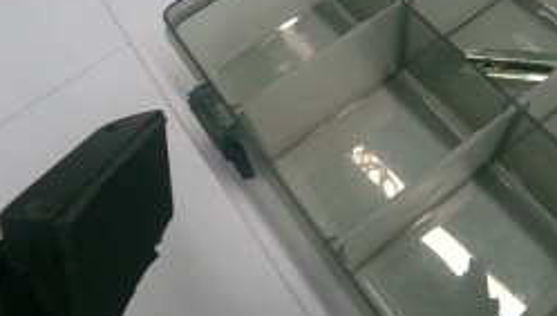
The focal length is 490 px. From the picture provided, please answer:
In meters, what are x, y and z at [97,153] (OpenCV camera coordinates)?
(-0.028, -0.001, 0.080)

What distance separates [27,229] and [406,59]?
14.0cm

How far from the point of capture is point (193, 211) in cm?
18.0

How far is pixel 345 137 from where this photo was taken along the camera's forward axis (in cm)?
17.6

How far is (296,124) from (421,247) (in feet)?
0.191

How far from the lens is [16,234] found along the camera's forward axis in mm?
67

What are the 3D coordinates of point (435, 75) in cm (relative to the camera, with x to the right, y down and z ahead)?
(5.4, -2.8, 16.1)

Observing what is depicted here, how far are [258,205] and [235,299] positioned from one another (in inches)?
1.25

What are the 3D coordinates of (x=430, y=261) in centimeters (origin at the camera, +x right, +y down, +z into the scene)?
(4.9, 3.3, 15.5)

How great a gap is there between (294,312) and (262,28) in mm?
108

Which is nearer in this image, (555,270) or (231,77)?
(555,270)

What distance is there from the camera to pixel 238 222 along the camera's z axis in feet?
0.573

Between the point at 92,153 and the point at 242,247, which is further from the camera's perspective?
the point at 242,247

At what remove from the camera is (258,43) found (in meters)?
0.198

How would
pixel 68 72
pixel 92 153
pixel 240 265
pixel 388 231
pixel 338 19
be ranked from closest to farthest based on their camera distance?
pixel 92 153, pixel 388 231, pixel 240 265, pixel 338 19, pixel 68 72

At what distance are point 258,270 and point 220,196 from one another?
30 millimetres

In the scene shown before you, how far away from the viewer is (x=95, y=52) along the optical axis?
0.216 metres

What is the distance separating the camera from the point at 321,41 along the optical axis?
0.634ft

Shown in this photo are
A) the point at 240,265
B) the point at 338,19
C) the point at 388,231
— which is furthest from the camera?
the point at 338,19

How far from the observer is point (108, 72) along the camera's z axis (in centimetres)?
21.0

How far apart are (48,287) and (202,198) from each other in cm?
11.2

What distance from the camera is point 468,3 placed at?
172 millimetres
